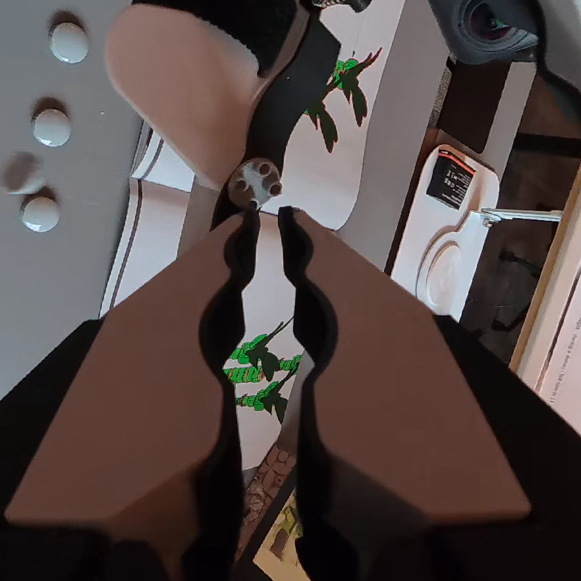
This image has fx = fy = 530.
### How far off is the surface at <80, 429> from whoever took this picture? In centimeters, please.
7.5 centimeters

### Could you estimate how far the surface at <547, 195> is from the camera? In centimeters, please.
274.2 centimeters

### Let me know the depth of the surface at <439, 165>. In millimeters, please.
458 millimeters

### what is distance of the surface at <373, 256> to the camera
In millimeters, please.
443 millimeters

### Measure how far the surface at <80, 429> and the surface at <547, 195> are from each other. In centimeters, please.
303.0 centimeters

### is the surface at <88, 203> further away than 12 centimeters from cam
yes

